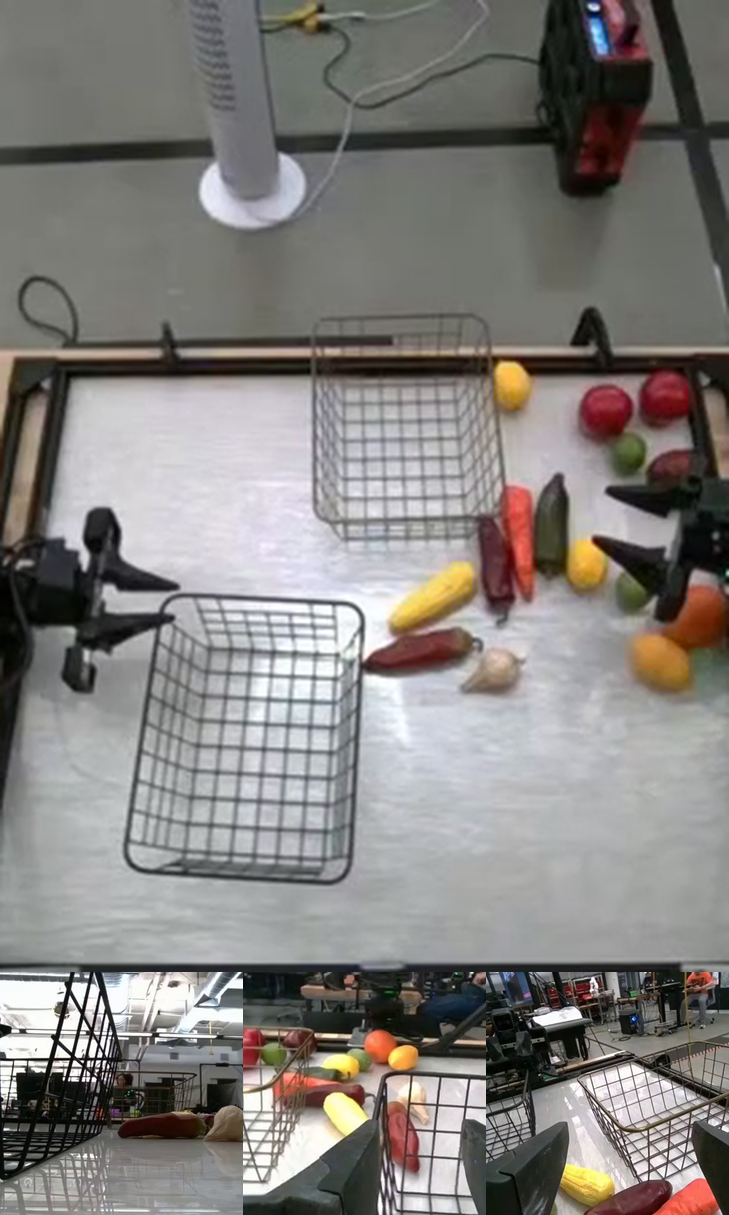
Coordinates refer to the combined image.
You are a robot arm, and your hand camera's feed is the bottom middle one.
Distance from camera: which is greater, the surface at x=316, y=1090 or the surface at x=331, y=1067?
The surface at x=331, y=1067 is further.
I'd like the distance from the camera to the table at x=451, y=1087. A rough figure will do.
It's roughly 23 inches from the lens.
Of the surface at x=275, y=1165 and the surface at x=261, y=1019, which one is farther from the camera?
The surface at x=261, y=1019 is deeper.
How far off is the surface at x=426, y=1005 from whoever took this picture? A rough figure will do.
I'd say 93 inches.
